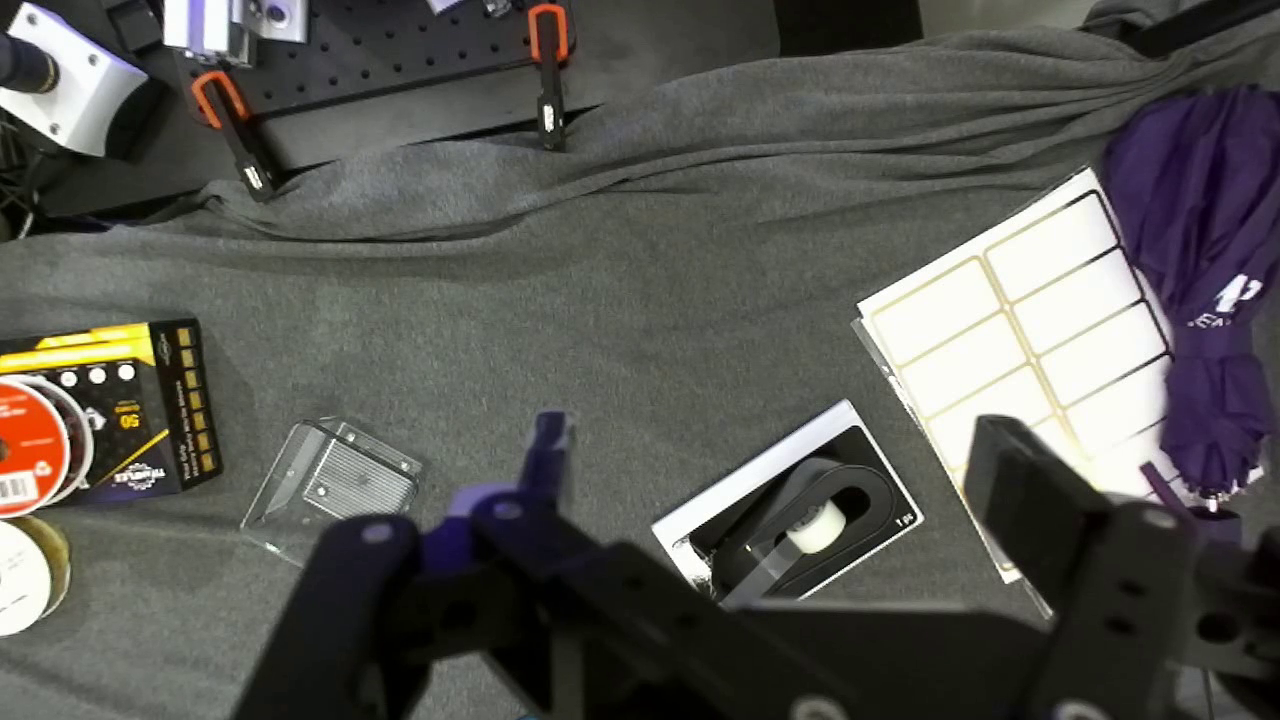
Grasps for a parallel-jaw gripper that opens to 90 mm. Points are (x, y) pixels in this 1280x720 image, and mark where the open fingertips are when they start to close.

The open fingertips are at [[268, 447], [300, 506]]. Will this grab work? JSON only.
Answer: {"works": true}

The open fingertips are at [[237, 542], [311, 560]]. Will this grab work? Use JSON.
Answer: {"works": false, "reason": "slips"}

